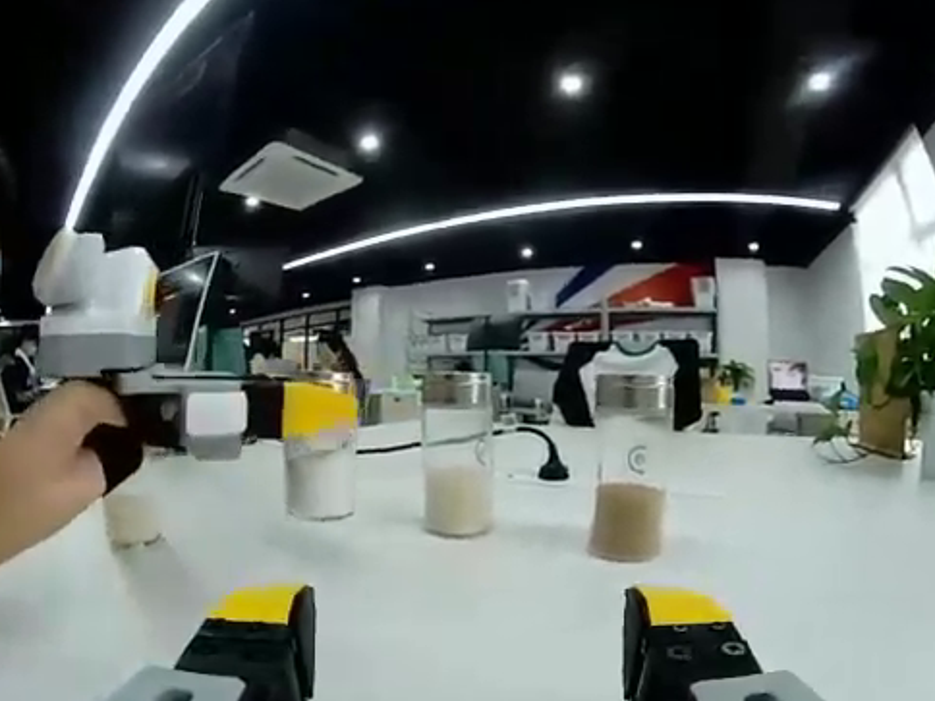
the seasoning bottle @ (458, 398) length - 11.9 centimetres
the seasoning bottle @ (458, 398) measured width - 5.0 centimetres
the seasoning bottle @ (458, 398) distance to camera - 28.6 centimetres
